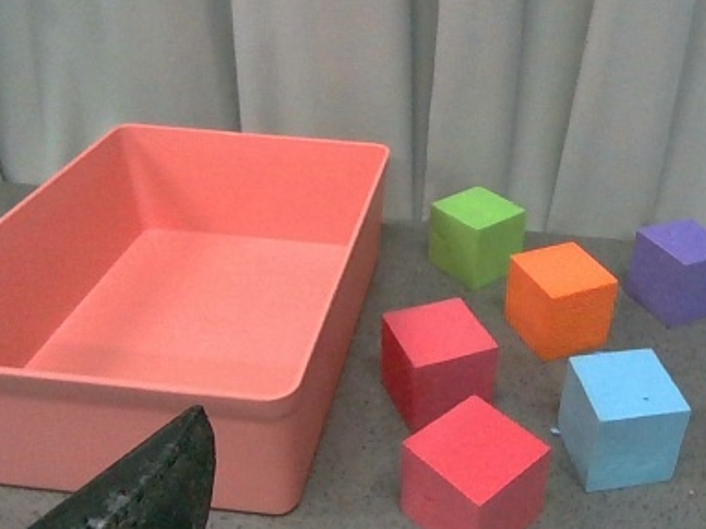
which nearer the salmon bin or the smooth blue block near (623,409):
The smooth blue block.
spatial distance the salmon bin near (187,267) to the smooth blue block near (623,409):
40.0 cm.
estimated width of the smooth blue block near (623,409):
8.5 cm.
